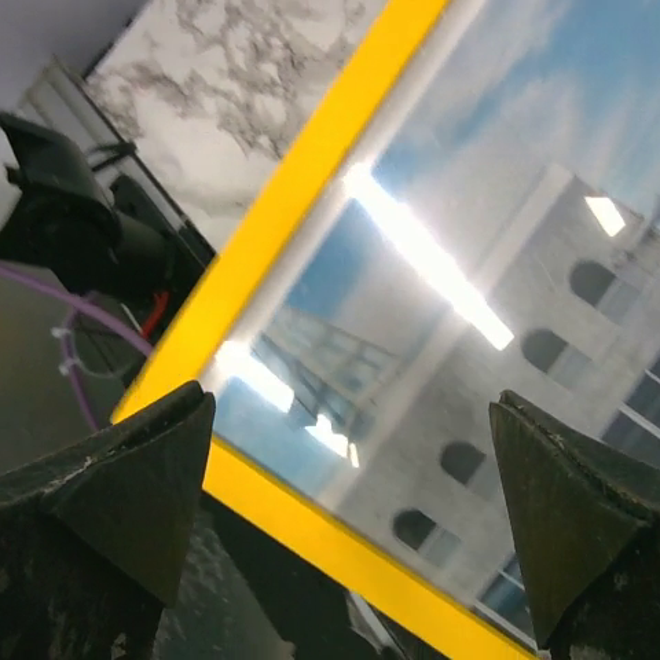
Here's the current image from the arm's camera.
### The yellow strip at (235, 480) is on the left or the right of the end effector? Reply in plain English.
For alignment with the yellow strip at (235, 480), the direction of travel is left.

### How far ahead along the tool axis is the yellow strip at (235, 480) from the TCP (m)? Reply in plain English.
In the gripper's forward direction, the gap from the tips to the yellow strip at (235, 480) measures 0.023 metres.

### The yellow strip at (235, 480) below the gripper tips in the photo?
Yes.

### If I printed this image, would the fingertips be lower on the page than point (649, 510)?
No.

